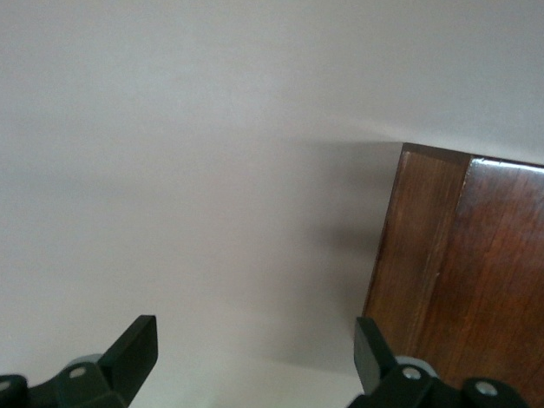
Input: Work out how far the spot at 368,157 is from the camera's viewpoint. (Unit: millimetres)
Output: About 500 mm.
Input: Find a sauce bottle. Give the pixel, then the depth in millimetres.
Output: Not visible.
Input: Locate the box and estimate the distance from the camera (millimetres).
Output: 465,273, 308 mm
